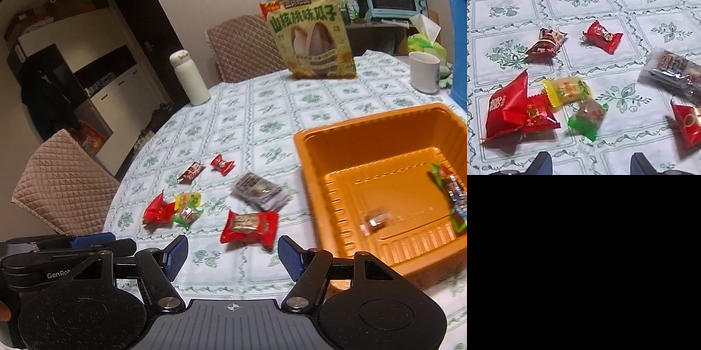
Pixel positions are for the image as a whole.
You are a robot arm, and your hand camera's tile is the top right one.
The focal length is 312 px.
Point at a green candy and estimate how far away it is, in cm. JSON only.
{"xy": [586, 117], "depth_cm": 26.5}
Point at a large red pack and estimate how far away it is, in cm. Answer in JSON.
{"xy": [513, 107], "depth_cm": 25.5}
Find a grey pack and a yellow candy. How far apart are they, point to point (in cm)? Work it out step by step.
Grey pack: at (679, 75), depth ~ 30.3 cm
Yellow candy: at (566, 89), depth ~ 29.1 cm
Difference across the image ~ 11.2 cm
Depth difference = 30.3 - 29.1 = 1.2 cm
Straight-line distance = sqrt(difference across the image**2 + depth difference**2) = sqrt(11.2**2 + 1.2**2) = 11.3 cm
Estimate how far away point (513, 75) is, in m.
0.315
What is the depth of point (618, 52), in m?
0.348
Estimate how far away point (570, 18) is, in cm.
38.0
